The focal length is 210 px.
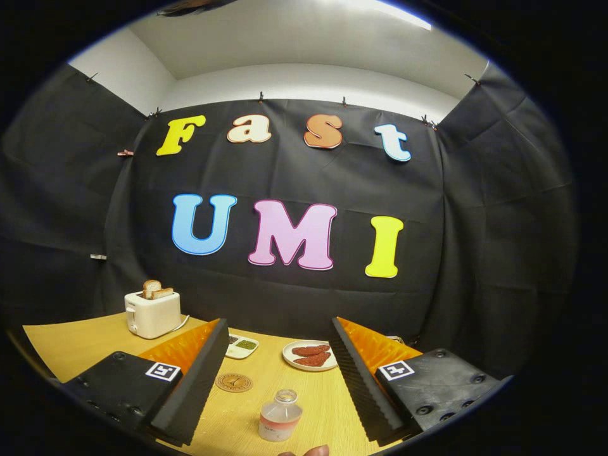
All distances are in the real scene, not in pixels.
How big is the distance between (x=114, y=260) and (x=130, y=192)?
1.535ft

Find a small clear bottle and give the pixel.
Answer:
(279, 416)

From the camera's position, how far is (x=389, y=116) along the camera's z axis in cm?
99.9

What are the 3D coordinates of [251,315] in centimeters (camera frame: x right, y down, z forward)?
(-21.0, 40.7, 75.6)

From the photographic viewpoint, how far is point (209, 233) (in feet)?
2.704

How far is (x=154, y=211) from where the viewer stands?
2.782 feet

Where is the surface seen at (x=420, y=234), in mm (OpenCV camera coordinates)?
(535, 26, 847)

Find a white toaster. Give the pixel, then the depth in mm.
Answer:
(151, 313), 461 mm

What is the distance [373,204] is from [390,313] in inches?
21.58

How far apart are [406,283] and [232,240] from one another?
775mm

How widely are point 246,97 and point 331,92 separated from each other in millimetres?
562

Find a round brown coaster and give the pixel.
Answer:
[234, 382]

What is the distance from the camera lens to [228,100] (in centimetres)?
107.0

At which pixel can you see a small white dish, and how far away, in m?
(242, 346), 0.556 m

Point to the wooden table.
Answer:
[82, 346]

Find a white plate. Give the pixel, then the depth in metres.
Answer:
(310, 356), 0.538 metres

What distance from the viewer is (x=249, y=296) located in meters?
0.772

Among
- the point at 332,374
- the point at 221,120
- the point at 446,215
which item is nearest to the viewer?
the point at 332,374

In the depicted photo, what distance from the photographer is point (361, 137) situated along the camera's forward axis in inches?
37.42

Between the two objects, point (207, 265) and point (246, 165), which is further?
point (246, 165)

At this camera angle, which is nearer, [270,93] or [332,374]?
[332,374]

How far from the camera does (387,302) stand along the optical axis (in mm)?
783

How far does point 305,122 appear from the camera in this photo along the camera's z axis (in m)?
0.964
